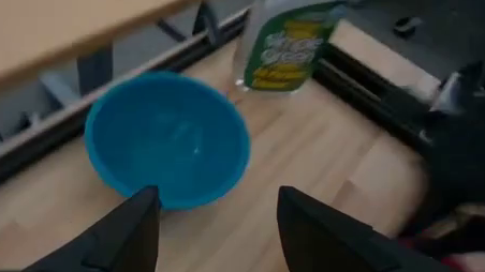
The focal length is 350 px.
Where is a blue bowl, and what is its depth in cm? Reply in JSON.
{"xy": [168, 138], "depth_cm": 38.4}
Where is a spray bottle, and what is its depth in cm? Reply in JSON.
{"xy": [289, 30], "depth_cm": 39.1}
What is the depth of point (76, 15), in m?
0.45
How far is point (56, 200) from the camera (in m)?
0.34
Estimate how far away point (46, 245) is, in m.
0.31
